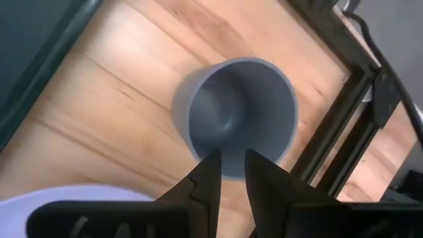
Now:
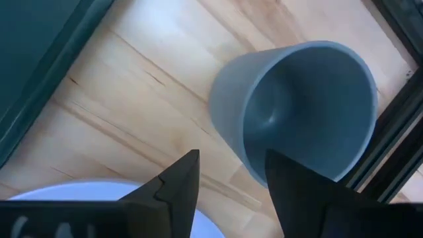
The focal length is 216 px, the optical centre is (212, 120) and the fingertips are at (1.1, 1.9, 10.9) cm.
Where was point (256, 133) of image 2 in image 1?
[215, 136]
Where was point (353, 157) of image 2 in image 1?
[283, 150]
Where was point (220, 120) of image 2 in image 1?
[179, 125]
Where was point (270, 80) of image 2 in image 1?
[224, 89]
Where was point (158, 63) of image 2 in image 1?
[126, 80]
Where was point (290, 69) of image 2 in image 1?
[239, 79]
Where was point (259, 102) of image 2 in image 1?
[217, 109]
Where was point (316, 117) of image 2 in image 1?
[262, 117]
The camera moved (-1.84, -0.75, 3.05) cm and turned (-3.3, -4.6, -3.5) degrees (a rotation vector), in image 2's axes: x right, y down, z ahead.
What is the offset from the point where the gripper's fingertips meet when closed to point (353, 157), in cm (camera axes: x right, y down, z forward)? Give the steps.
Same point in image 1: (283, 150)
Lens distortion: small
Corrected for the turn = (283, 150) rotated by (3.3, 4.6, 3.5) degrees = (301, 143)
Disparity in x = 301 - 353 = -52 px
Pixels from centre = 301 - 212 = 89 px
Depth = (focal length · move right - pixels from centre · move ahead) / disparity = (216 · (-1.84) - 89 · 3.05) / (-52) = (-397.44 - 271.45) / (-52) = -668.89 / (-52) = 12.9 cm
Right of the camera = (x - centre x) · depth / focal length = (353 - 212) · 12.9 / 216 = 8.4 cm
Down from the camera = (y - centre y) · depth / focal length = (157 - 120) · 12.9 / 216 = 2.2 cm
From the fingertips = (right, down, depth) - fingertips = (8.4, 2.2, 12.9) - (1.1, 1.9, 10.9) = (7.3, 0.3, 2.0) cm
Between the fingers? no
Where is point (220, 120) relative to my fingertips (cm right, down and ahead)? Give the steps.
Same point in image 1: (179, 125)
Lens distortion: small
Corrected for the turn = (179, 125) rotated by (3.3, 4.6, 3.5) degrees = (197, 111)
Disparity in x = 197 - 220 = -23 px
Pixels from centre = 197 - 212 = -15 px
Depth = (focal length · move right - pixels from centre · move ahead) / disparity = (216 · (-1.84) - (-15) · 3.05) / (-23) = (-397.44 - (-45.75)) / (-23) = -351.69 / (-23) = 15.3 cm
Right of the camera = (x - centre x) · depth / focal length = (220 - 212) · 15.3 / 216 = 0.6 cm
Down from the camera = (y - centre y) · depth / focal length = (120 - 120) · 15.3 / 216 = 0.0 cm
From the fingertips = (right, down, depth) - fingertips = (0.6, 0.0, 15.3) - (1.1, 1.9, 10.9) = (-0.5, -1.9, 4.4) cm
Between the fingers? no
